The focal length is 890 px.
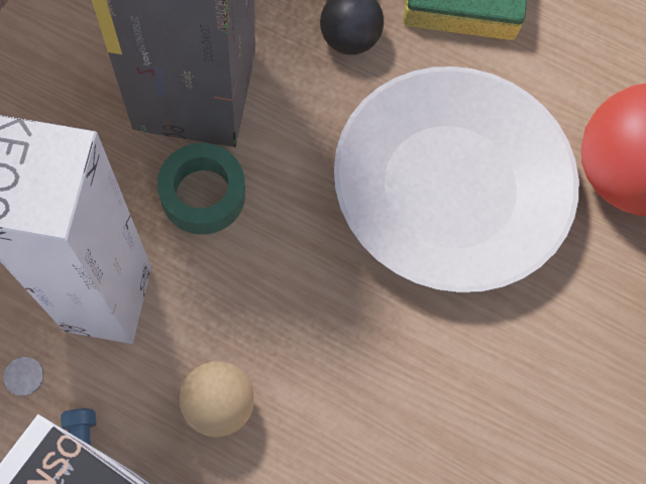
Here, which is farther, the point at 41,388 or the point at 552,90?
the point at 552,90

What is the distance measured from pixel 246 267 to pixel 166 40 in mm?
144

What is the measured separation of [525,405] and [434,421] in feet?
0.171

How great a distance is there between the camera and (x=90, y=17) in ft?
1.866

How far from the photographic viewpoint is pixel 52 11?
56.9 centimetres

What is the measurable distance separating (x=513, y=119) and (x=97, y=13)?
25.8cm

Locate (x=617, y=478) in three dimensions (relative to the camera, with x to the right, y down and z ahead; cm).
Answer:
(16.0, 12.9, 49.3)

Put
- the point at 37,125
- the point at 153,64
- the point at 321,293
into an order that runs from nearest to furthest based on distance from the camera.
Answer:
the point at 37,125, the point at 153,64, the point at 321,293

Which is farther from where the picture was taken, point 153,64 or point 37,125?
point 153,64

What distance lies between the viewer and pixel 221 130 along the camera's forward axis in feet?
1.722

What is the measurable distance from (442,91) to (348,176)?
0.083 metres

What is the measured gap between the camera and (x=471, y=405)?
501 millimetres

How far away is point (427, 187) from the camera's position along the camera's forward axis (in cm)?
53.9

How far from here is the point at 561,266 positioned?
53.2cm

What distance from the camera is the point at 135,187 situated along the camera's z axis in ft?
1.746

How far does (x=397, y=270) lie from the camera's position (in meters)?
0.502

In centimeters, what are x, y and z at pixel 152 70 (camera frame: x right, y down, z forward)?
(-9.0, -9.1, 46.8)
